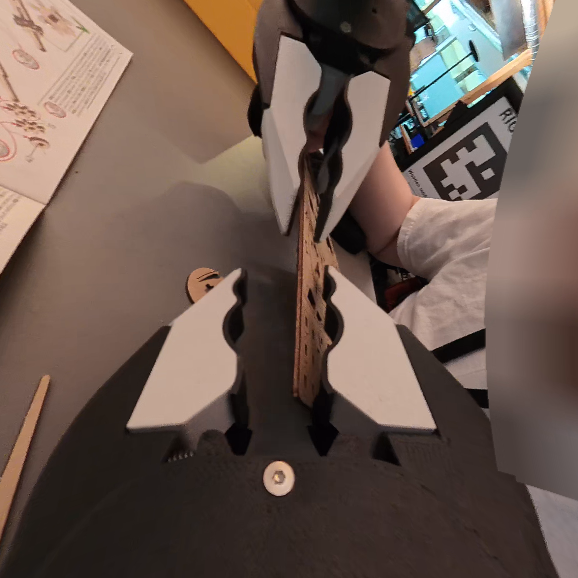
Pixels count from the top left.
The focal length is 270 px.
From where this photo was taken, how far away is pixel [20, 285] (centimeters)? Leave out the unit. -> 10.5
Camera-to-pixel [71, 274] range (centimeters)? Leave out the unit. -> 12.0
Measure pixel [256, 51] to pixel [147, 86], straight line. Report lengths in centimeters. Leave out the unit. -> 11.2
